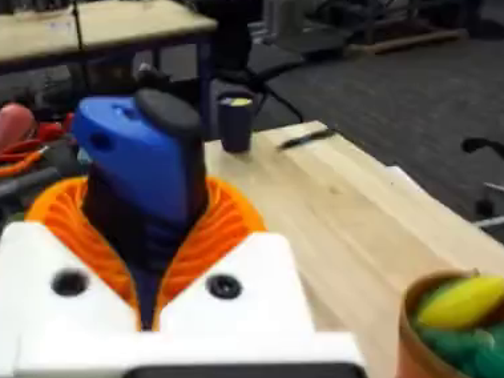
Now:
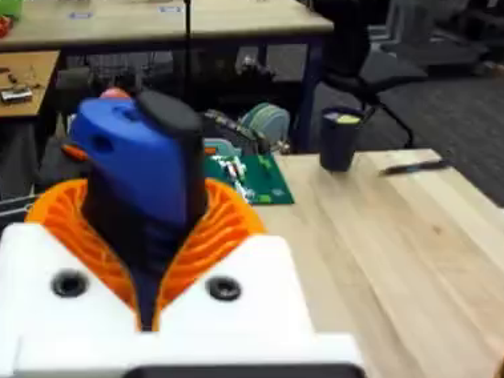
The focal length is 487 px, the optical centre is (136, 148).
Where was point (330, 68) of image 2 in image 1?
[220, 64]
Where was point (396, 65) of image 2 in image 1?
[277, 55]
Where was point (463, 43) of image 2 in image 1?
[330, 30]
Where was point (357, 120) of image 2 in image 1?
[248, 102]
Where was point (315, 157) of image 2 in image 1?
[218, 143]
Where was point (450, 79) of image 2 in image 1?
[324, 63]
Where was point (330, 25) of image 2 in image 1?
[214, 24]
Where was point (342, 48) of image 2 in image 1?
[228, 45]
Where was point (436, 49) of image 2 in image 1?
[309, 38]
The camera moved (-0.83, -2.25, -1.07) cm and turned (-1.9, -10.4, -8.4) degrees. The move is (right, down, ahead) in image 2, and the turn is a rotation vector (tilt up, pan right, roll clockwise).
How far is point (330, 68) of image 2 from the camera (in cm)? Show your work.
Match in image 1: (220, 64)
Lens distortion: small
Without the rotation = (220, 64) rotated by (1.9, 10.4, 8.4) degrees = (329, 63)
Disparity in y = 63 - 68 = -5 px, too small to triangulate
Estimated depth ~ 246.7 cm
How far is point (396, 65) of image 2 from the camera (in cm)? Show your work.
Match in image 1: (277, 55)
Lens distortion: small
Without the rotation = (277, 55) rotated by (1.9, 10.4, 8.4) degrees = (395, 61)
Disparity in y = 61 - 65 = -4 px, too small to triangulate
Estimated depth ~ 251.8 cm
